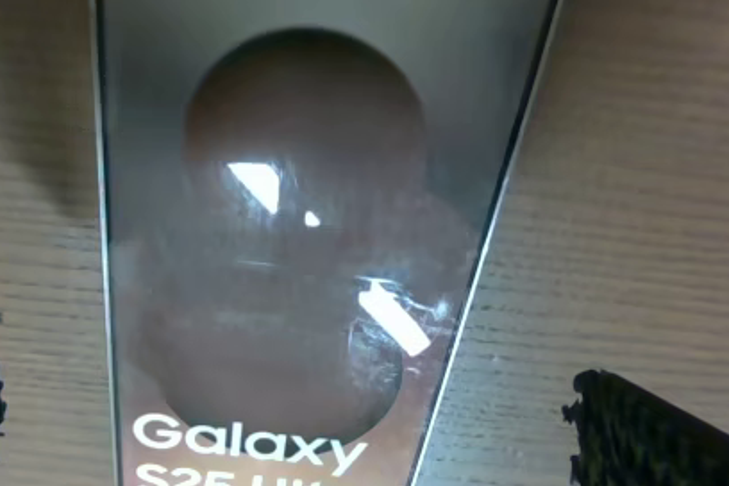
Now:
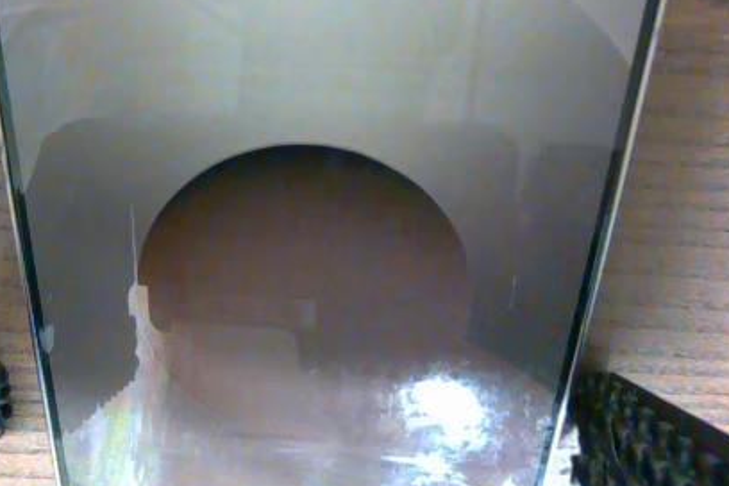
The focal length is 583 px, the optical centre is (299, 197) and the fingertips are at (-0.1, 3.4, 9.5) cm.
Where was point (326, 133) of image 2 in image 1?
[329, 19]
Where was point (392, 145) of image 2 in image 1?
[377, 31]
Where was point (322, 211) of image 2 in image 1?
[322, 78]
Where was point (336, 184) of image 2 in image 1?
[334, 57]
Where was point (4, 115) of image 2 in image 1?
out of view
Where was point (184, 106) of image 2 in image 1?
out of view
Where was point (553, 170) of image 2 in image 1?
[491, 53]
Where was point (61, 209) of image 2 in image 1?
[133, 70]
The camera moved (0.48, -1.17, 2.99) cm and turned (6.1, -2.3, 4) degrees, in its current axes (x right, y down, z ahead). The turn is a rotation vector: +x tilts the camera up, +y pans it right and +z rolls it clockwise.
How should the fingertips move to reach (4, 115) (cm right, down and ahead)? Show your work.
Same point in image 1: out of view, so can't triangulate
Estimated depth ≈ 7.8 cm
Right of the camera = (x - centre x) × depth / focal length = (4 - 299) × 7.8 / 583 = -3.9 cm
Down from the camera = (y - centre y) × depth / focal length = (115 - 197) × 7.8 / 583 = -1.1 cm
From the fingertips = (right, down, depth) - fingertips = (-3.9, -1.1, 7.8) - (-0.1, 3.4, 9.5) = (-3.8, -4.5, -1.7) cm
Is that point where the fingertips would close? no
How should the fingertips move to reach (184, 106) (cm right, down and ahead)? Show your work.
Same point in image 1: out of view, so can't triangulate
Estimated depth ≈ 7.7 cm
Right of the camera = (x - centre x) × depth / focal length = (184 - 299) × 7.7 / 583 = -1.5 cm
Down from the camera = (y - centre y) × depth / focal length = (106 - 197) × 7.7 / 583 = -1.2 cm
From the fingertips = (right, down, depth) - fingertips = (-1.5, -1.2, 7.7) - (-0.1, 3.4, 9.5) = (-1.4, -4.6, -1.8) cm
Is that point where the fingertips would close? no
